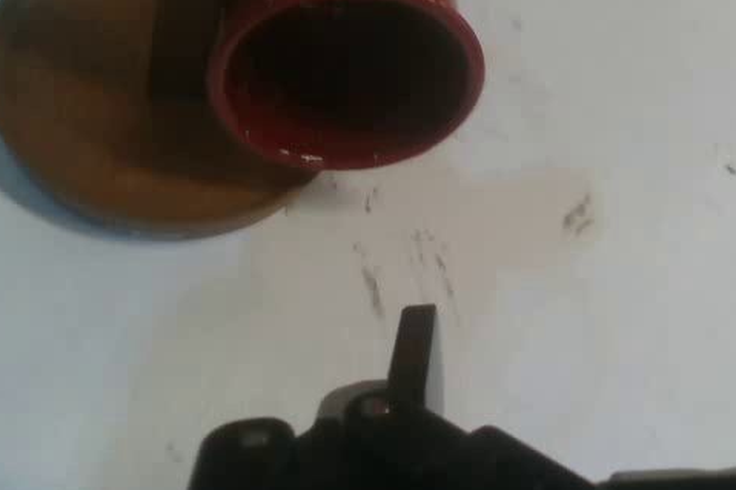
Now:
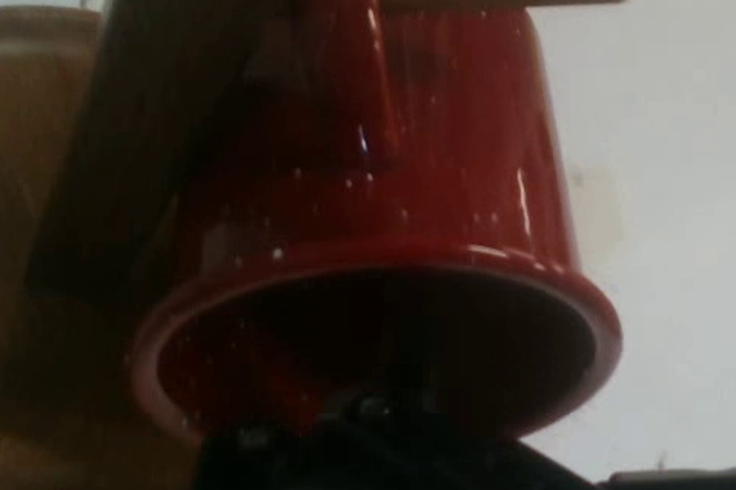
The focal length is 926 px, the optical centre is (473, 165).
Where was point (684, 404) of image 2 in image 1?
[604, 162]
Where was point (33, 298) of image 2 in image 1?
[153, 103]
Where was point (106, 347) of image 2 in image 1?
[200, 127]
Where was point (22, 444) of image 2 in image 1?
[159, 178]
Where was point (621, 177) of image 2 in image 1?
[551, 20]
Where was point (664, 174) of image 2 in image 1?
[586, 16]
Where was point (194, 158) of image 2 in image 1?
out of view
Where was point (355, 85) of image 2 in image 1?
out of view
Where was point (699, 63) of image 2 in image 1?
out of view
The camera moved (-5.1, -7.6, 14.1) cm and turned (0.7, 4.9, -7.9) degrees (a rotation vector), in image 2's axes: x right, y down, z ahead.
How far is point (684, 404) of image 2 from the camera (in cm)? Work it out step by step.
Same point in image 1: (604, 162)
Lens distortion: small
Corrected for the turn = (604, 162) rotated by (-0.7, -4.9, 7.9) degrees = (523, 186)
Shift in y = 186 - 404 = -218 px
Pixels from centre = 186 - 165 = 21 px
Depth = (focal length · move down - pixels from centre · move ahead) / shift = (926 · (-7.6) - 21 · 14.1) / (-218) = (-7037.6 - 296.1) / (-218) = -7333.7 / (-218) = 33.6 cm
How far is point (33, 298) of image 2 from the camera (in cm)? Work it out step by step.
Same point in image 1: (153, 103)
Lens distortion: small
Corrected for the turn = (153, 103) rotated by (-0.7, -4.9, 7.9) degrees = (73, 62)
Shift in y = 62 - 298 = -236 px
Pixels from centre = 62 - 165 = -103 px
Depth = (focal length · move down - pixels from centre · move ahead) / shift = (926 · (-7.6) - (-103) · 14.1) / (-236) = (-7037.6 - (-1452.3)) / (-236) = -5585.3 / (-236) = 23.7 cm
